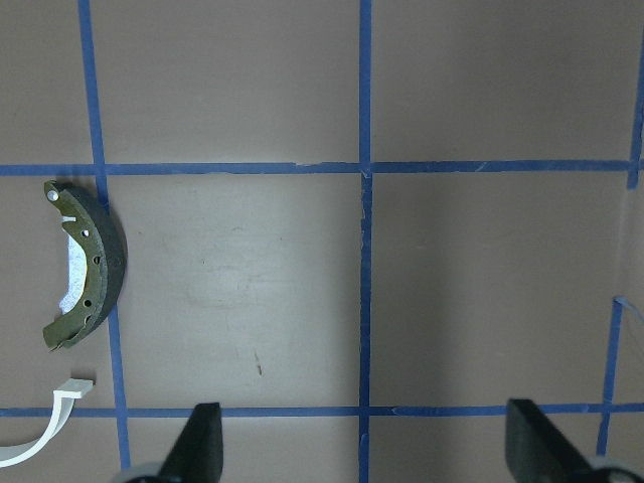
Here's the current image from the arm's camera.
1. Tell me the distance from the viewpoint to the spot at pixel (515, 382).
It's roughly 45.9cm from the lens.
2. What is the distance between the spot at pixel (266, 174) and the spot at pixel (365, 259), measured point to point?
Roughly 12.0cm.
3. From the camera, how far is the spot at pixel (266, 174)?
The depth is 42.3cm.
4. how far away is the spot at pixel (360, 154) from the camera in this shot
Maybe 41.9cm.
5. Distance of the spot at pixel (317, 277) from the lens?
Roughly 44.0cm from the viewpoint.
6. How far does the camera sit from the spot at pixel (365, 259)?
Its depth is about 43.7cm.
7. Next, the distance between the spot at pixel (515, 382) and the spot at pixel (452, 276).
It's about 12.8cm.
